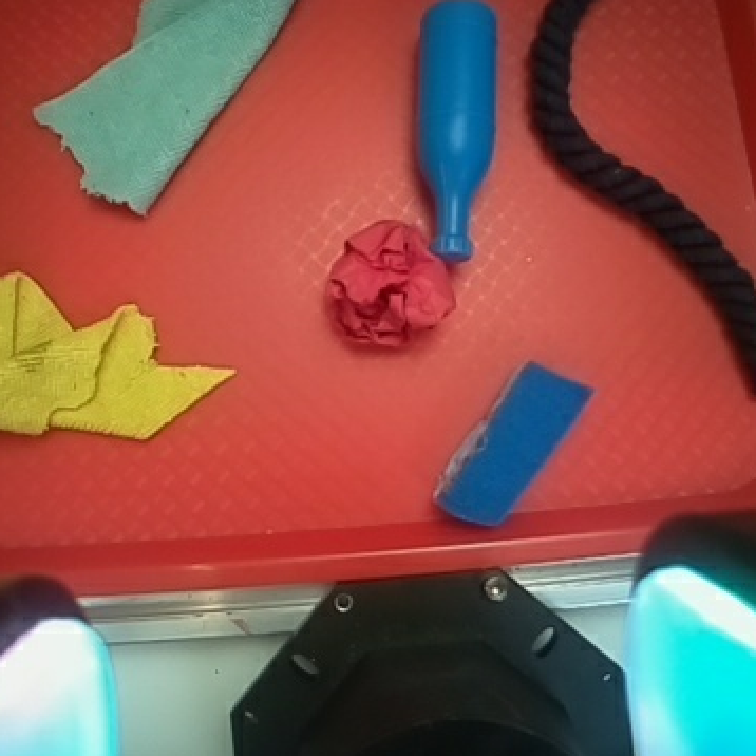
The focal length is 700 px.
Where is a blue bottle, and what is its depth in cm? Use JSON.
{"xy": [457, 108], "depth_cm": 27.2}
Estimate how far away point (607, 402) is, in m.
0.28
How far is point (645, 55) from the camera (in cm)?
30.5
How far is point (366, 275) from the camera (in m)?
0.25
